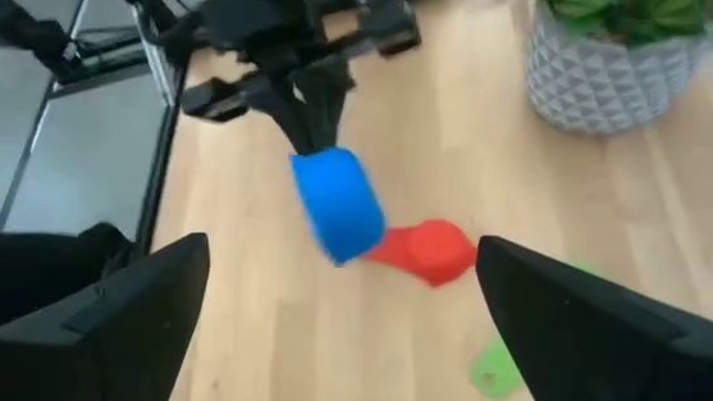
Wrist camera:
Operator: Planning a pinch grasp: is the blue cup narrower than the 8 cm finger gap?
(1) Yes
(2) No
Robot: 1
Operator: What size is the blue cup along its longest edge?
(1) 12 cm
(2) 6 cm
Robot: 2
Operator: If I'm looking through this camera, how far away is the blue cup?
(1) 38 cm
(2) 71 cm
(3) 21 cm
Robot: 3
